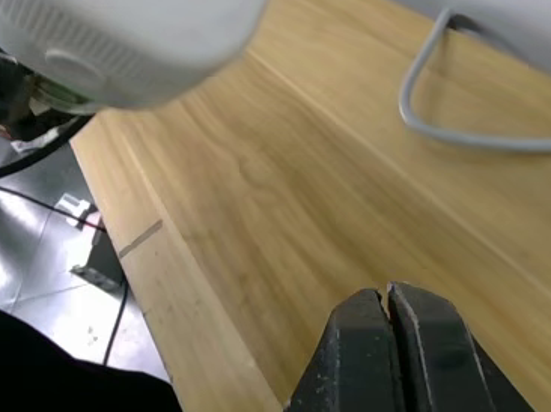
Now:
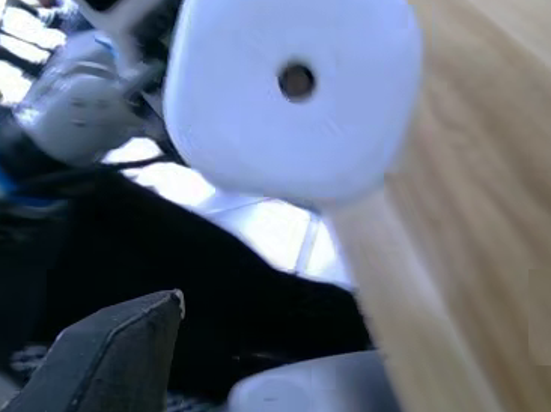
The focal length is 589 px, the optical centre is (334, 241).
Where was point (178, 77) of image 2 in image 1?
moved
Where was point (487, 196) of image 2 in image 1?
[292, 248]
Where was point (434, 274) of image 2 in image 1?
[241, 326]
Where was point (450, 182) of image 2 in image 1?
[258, 237]
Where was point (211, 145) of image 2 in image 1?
moved
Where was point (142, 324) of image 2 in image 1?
on the gripper
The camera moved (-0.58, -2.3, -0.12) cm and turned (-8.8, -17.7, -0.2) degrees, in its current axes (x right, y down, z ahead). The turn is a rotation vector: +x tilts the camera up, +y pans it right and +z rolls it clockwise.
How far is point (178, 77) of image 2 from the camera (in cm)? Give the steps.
Match in image 1: it moved, so can't triangulate
Depth: about 12.3 cm
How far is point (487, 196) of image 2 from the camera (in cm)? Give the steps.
Match in image 1: (292, 248)
Lens distortion: small
Corrected for the turn = (292, 248) rotated by (8.8, 17.7, 0.2) degrees = (478, 155)
Shift in y = 155 - 196 = -41 px
Pixels from centre = 155 - 241 = -86 px
Depth = (focal length * move down - pixels from centre * move ahead) / shift = (589 * (-2.3) - (-86) * (-0.12)) / (-41) = (-1354.7 - 10.32) / (-41) = -1365.02 / (-41) = 33.3 cm
